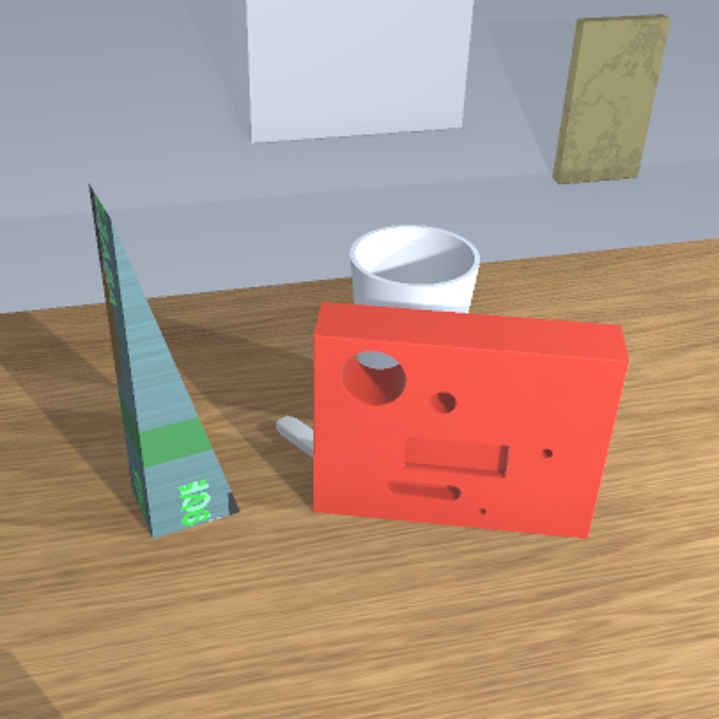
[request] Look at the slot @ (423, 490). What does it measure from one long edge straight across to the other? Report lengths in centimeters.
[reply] 1.0
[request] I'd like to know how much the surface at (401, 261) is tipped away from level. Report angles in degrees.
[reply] 84
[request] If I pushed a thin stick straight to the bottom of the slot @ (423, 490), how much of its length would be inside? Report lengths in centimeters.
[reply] 0.9
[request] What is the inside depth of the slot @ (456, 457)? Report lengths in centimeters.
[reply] 0.5
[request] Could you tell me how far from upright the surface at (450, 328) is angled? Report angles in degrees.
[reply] 90
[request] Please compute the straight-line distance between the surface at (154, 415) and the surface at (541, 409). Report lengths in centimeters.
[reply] 18.8
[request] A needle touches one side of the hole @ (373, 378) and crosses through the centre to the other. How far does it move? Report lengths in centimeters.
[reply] 3.3
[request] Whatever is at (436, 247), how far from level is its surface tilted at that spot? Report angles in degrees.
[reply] 84
